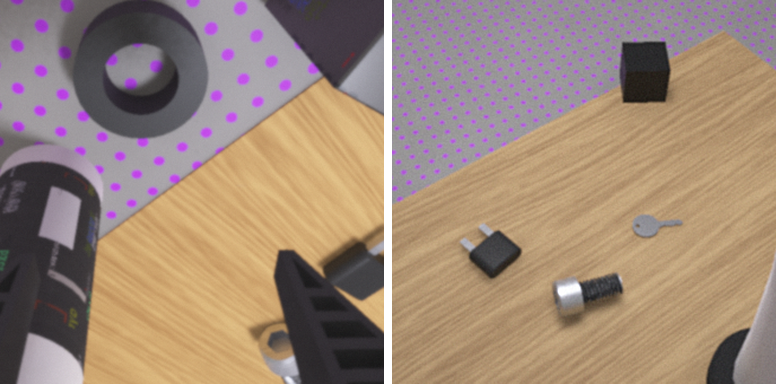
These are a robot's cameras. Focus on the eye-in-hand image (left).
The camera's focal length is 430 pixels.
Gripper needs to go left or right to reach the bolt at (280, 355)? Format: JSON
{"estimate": "right"}

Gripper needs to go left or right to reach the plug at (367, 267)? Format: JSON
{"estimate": "right"}

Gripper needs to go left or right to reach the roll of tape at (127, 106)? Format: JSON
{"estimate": "left"}

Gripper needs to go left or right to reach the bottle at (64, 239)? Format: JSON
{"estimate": "left"}

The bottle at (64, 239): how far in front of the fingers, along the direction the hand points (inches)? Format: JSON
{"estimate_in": 1.7}

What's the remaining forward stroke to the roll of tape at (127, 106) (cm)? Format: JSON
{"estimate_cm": 9.2}

